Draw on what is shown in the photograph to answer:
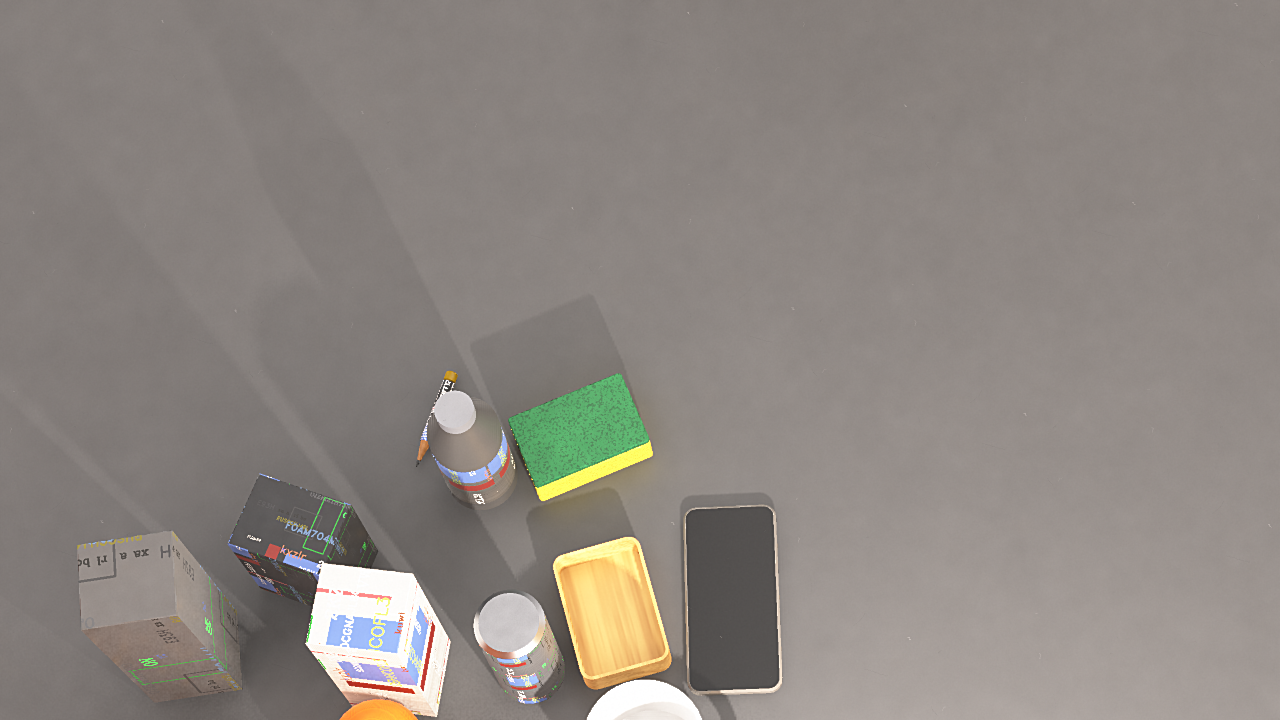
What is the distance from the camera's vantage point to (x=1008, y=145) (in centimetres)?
211.6

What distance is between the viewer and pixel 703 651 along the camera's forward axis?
1.963m

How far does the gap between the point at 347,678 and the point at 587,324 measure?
372 mm

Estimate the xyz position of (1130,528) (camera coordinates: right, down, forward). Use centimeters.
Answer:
(38.2, 13.1, 198.0)

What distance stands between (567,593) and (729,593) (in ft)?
0.420

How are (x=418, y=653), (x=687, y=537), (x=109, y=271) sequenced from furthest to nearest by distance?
(x=109, y=271) → (x=687, y=537) → (x=418, y=653)

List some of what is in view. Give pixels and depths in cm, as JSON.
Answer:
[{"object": "box", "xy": [159, 616], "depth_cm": 180.9}, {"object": "tray", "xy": [612, 613], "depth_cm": 198.7}]

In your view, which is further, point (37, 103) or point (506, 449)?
point (37, 103)

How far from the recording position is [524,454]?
2007 millimetres

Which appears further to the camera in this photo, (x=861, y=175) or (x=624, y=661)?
(x=861, y=175)

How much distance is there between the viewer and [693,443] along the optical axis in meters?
2.039

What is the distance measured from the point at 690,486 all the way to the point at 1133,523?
0.349 m

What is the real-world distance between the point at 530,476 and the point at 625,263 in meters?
0.204

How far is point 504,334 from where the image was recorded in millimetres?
2090

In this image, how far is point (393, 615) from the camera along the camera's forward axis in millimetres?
1820

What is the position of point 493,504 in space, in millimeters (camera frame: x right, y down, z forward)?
(-117, 115, 2026)

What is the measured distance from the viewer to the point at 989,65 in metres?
2.146

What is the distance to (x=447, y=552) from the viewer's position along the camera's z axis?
6.633 ft
